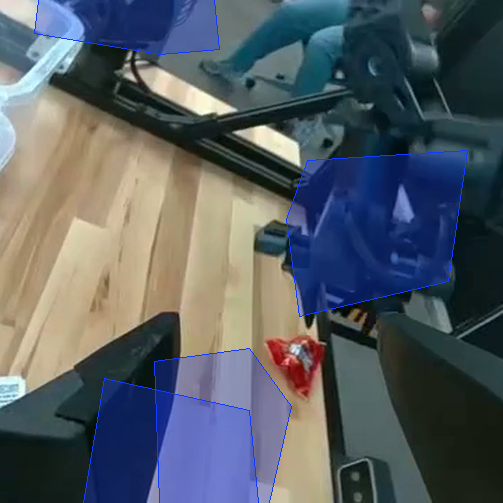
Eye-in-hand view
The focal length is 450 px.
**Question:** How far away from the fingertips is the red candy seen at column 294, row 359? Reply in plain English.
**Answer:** Distance is 40.4 centimetres.

